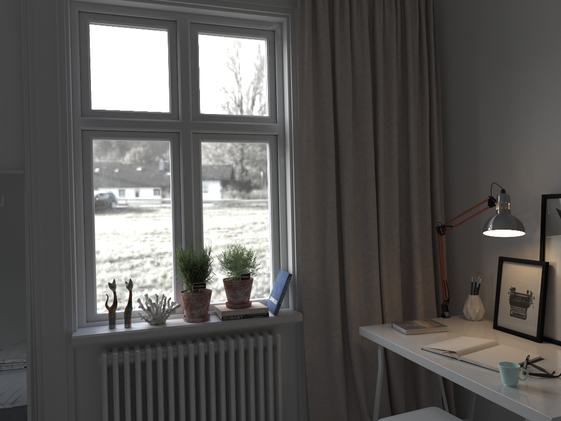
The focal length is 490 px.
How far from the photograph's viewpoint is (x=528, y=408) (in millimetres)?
1385

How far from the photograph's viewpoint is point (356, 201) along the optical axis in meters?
2.55

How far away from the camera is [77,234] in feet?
7.43

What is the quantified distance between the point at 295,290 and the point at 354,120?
948 mm

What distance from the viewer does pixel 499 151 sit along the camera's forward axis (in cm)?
236

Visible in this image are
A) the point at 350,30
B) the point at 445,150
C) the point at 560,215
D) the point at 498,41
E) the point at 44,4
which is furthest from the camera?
the point at 445,150

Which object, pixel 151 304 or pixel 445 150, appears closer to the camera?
pixel 151 304

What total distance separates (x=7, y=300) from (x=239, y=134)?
1.31 metres

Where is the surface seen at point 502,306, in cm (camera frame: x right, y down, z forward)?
(101, 44, 222)

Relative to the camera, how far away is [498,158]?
237 centimetres

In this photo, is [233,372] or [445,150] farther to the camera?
[445,150]

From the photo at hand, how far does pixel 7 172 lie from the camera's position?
2.09 meters

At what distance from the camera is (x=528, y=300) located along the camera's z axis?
2083 mm

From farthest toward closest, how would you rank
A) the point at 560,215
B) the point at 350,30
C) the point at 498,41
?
the point at 350,30 > the point at 498,41 > the point at 560,215

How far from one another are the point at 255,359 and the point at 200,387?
0.30 metres

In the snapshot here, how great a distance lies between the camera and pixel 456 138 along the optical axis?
266cm

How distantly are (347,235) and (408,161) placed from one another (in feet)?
1.89

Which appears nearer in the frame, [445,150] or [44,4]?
[44,4]

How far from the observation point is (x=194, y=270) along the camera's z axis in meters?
2.31

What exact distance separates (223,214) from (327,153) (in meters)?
0.63

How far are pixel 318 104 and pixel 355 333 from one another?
1174 mm

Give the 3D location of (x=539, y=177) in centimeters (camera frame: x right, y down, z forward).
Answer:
(114, -14, 215)

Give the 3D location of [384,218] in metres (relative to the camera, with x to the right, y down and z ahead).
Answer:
(0.55, 0.05, 2.57)
